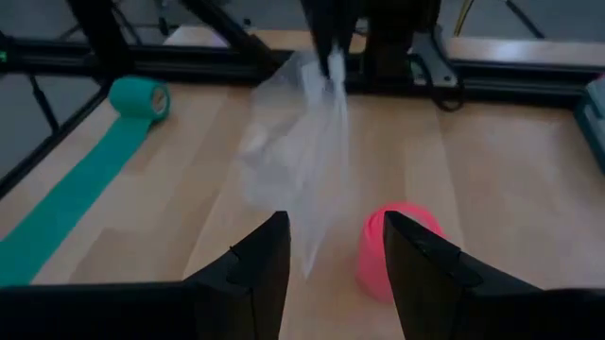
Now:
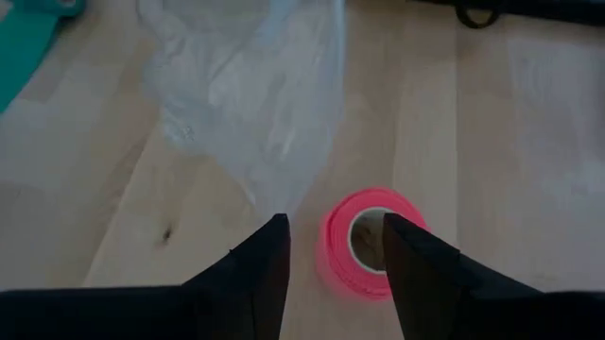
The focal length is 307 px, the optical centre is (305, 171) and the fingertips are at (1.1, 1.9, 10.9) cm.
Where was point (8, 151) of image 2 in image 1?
[111, 208]
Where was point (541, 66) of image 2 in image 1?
[503, 133]
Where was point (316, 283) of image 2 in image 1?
[357, 289]
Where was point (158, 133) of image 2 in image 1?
[226, 190]
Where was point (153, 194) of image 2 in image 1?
[223, 232]
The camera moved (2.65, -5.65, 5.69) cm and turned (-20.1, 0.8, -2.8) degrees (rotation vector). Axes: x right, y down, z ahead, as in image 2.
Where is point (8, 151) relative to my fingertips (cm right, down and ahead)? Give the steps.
In image 1: (111, 208)
Lens distortion: small
Corrected for the turn = (111, 208) rotated by (20.1, -0.8, 2.8) degrees = (101, 89)
Disparity in x = 101 − 8 = 93 px
Pixels from centre = 101 − 305 = -204 px
Depth = (focal length × move right − pixels from centre × move ahead) ÷ disparity = (307 × 2.65 − (-204) × 5.69) ÷ 93 = (813.55 − (-1160.76)) ÷ 93 = 1974.31 ÷ 93 = 21.2 cm
Right of the camera ≈ -20.9 cm
Down from the camera ≈ -1.4 cm
From the fingertips = (right, down, depth) − fingertips = (-20.9, -1.4, 21.2) − (1.1, 1.9, 10.9) = (-22.0, -3.3, 10.3) cm
Between the fingers? no
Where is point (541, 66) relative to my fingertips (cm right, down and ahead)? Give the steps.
In image 1: (503, 133)
Lens distortion: small
Corrected for the turn = (503, 133) rotated by (20.1, -0.8, 2.8) degrees = (522, 26)
Disparity in y = 26 − 66 = -40 px
Pixels from centre = 26 − 171 = -145 px
Depth = (focal length × move down − pixels from centre × move ahead) ÷ disparity = (307 × (-5.65) − (-145) × 5.69) ÷ (-40) = (-1734.55 − (-825.05)) ÷ (-40) = -909.5 ÷ (-40) = 22.7 cm
Right of the camera ≈ 17.7 cm
Down from the camera ≈ -7.9 cm
From the fingertips = (right, down, depth) − fingertips = (17.7, -7.9, 22.7) − (1.1, 1.9, 10.9) = (16.6, -9.8, 11.8) cm
Between the fingers? no
